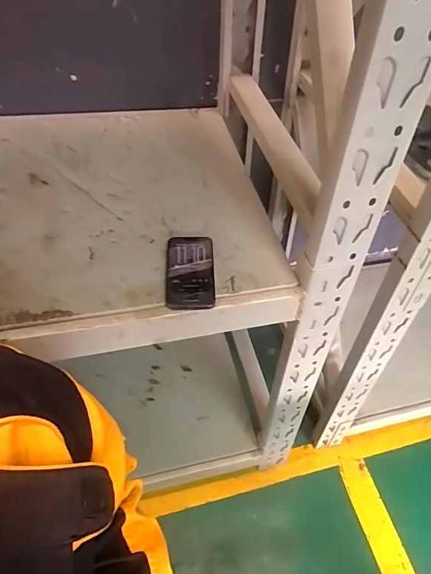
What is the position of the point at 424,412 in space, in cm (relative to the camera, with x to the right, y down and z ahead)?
(61.1, 36.8, 115.1)

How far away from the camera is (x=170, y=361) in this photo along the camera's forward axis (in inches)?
49.99

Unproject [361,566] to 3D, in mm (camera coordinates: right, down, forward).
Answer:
(360, 689, 941)

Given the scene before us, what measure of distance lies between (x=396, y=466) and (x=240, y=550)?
513 millimetres

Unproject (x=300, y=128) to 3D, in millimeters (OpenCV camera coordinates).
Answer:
(214, -384, 1075)

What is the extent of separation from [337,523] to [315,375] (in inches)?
19.89

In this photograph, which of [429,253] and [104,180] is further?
[104,180]

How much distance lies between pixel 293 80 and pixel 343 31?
49.3 centimetres

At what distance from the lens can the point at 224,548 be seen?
102.5 centimetres

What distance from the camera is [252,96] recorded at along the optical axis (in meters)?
0.910

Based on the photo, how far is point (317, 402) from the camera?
1.089 m

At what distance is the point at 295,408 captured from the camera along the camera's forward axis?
2.970ft

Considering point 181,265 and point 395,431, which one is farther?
point 395,431

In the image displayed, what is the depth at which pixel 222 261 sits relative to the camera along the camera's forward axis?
26.93 inches

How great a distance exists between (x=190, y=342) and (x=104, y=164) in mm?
590

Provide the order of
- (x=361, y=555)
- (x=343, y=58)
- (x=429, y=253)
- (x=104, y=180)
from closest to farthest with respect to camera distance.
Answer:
1. (x=343, y=58)
2. (x=429, y=253)
3. (x=104, y=180)
4. (x=361, y=555)

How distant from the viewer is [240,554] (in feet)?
3.314

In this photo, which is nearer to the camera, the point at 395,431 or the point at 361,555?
the point at 361,555

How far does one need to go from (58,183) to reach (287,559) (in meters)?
1.004

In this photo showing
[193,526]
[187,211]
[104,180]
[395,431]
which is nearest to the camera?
[187,211]

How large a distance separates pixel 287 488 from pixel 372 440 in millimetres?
308

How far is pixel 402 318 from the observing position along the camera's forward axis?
0.758 metres

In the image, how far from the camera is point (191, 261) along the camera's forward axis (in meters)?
0.656
